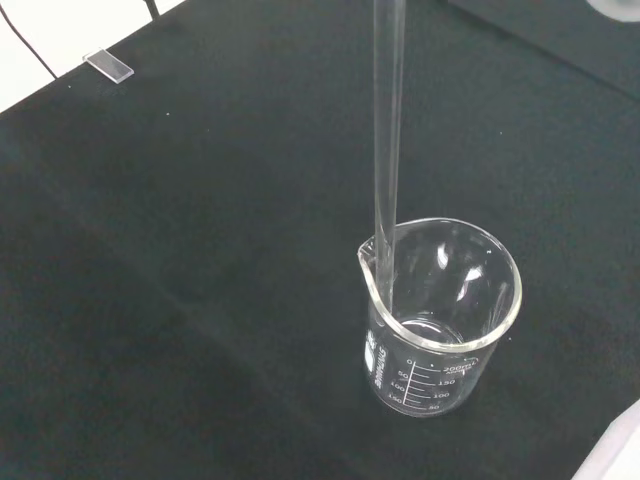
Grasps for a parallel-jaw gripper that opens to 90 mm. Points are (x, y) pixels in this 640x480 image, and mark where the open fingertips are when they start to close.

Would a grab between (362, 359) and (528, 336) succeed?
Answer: Yes

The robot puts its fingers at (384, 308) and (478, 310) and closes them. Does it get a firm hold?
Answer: No

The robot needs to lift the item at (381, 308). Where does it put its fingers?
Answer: [[338, 280], [520, 334]]

